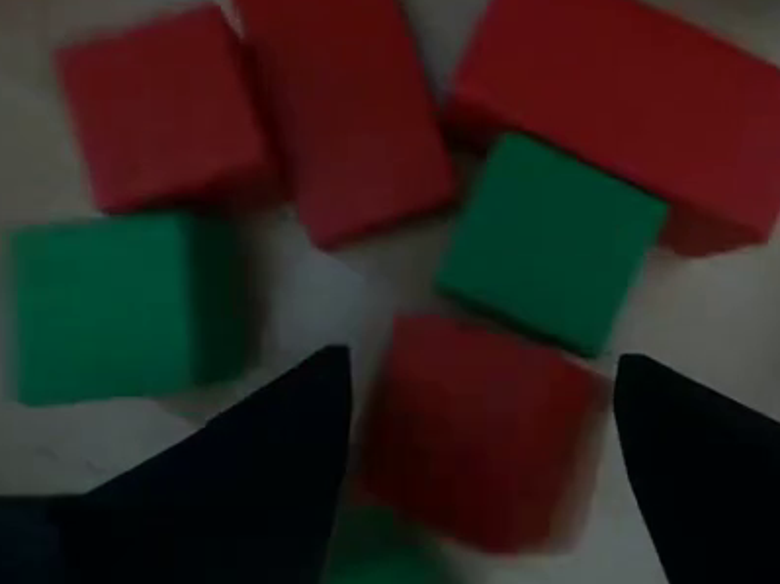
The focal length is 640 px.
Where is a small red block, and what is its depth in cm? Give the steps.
Pixel: (483, 411)
Edge pixels: (443, 531), (506, 336)
Apparent span = √((506 - 443)² + (531 - 336)²) = 205 px
Real span ≈ 3.2 cm
Distance = focal length · real span / apparent span = 640 · 3.2 / 205 = 10.0 cm
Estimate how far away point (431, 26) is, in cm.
13.9
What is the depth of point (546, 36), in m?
0.11
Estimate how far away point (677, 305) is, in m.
0.13
